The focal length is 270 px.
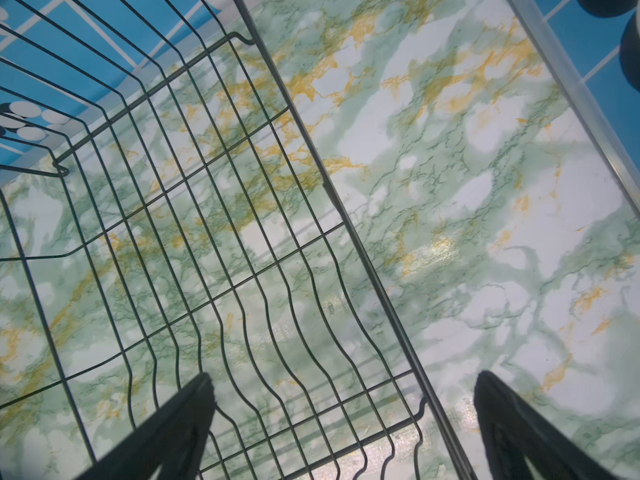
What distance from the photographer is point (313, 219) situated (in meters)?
0.27

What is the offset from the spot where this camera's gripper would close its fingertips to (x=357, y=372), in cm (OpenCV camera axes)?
(3.0, 6.9, 16.0)

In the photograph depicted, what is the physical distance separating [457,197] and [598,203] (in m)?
0.12

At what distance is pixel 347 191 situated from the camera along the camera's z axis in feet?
0.87

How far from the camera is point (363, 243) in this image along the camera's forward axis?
260 mm

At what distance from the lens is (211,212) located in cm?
29.6

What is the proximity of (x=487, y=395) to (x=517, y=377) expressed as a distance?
0.20 meters

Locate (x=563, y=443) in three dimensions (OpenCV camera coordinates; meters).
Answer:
(0.057, 0.045, 0.060)

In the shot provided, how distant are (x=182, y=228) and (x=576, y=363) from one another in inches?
15.57

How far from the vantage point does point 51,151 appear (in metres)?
0.34

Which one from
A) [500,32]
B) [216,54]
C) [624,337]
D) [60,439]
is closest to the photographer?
[624,337]

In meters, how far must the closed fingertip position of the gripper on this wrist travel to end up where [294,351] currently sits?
0.18

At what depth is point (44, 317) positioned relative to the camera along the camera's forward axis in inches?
13.36

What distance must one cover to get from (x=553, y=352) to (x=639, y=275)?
9.4 centimetres

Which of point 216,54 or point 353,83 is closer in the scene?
point 353,83

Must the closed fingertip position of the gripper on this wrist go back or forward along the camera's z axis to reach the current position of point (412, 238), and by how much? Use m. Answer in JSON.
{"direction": "forward", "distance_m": 0.155}

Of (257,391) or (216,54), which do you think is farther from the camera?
(216,54)

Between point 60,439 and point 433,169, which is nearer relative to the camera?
point 433,169

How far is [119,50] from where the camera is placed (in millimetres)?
327

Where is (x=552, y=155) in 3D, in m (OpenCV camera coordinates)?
(0.211, -0.071, 0.228)

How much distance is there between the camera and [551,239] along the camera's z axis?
226 millimetres

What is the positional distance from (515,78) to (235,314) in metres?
0.35

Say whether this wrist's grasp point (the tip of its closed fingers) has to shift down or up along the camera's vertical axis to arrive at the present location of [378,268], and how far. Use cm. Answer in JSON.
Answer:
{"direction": "up", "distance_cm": 2.4}

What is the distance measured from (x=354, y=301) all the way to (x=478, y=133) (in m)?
0.19

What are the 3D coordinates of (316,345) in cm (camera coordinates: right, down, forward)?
(-0.2, 9.7, 26.6)

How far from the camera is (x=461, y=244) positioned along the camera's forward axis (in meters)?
0.24

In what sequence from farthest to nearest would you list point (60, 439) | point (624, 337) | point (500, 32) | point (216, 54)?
point (60, 439) > point (216, 54) > point (500, 32) > point (624, 337)
